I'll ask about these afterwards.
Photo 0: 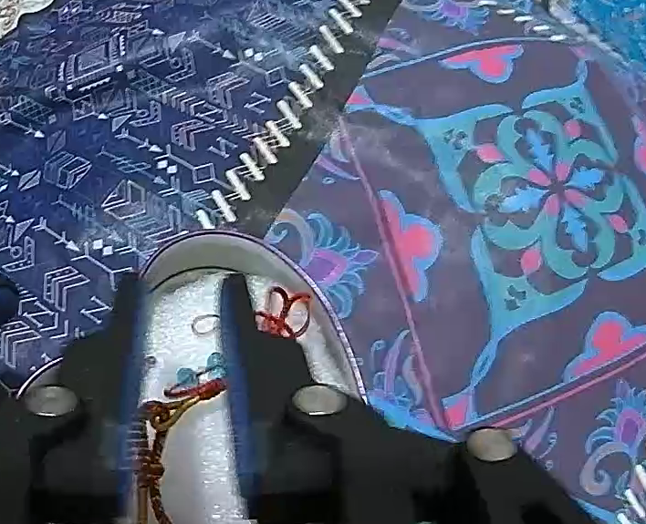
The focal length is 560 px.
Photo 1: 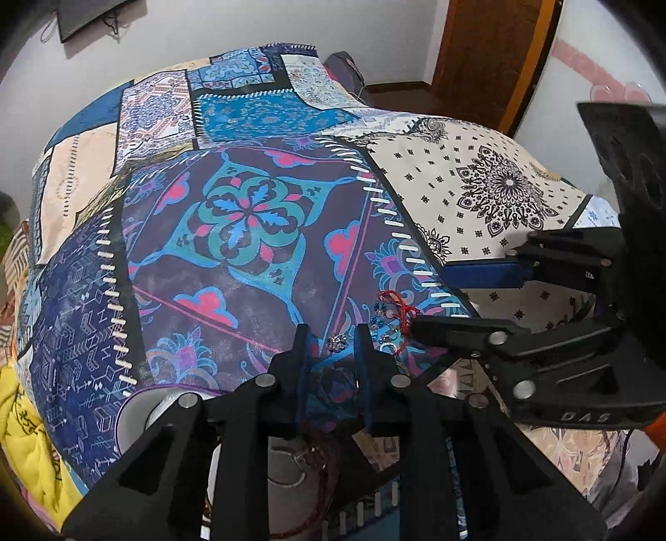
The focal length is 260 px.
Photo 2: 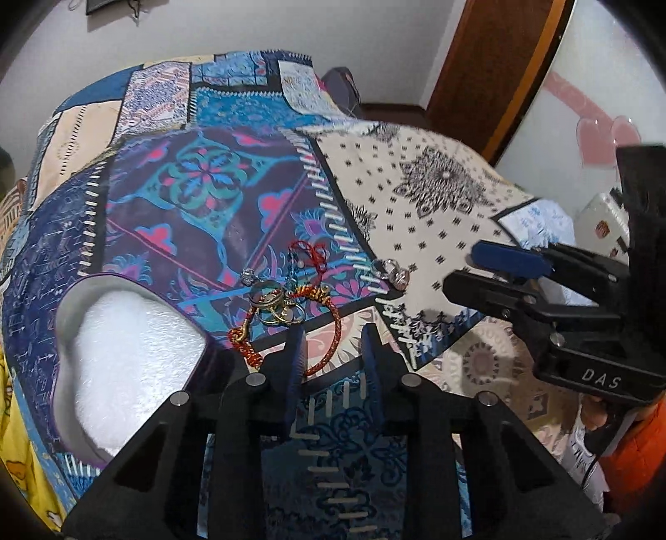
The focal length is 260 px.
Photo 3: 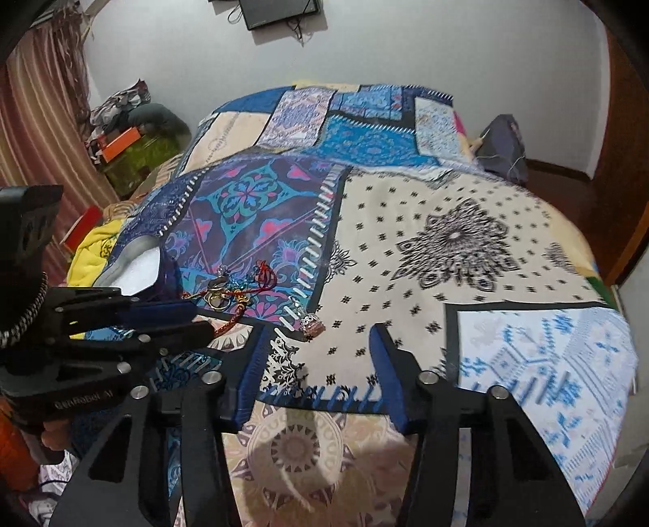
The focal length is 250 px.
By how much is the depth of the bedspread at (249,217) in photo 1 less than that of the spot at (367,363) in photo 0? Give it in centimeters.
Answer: 4cm
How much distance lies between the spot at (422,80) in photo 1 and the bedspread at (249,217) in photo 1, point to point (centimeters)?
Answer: 227cm
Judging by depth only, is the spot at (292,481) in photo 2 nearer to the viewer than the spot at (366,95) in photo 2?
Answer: yes
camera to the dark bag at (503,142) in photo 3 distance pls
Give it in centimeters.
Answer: 91cm
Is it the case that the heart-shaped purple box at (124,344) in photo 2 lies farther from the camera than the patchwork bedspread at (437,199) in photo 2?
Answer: no
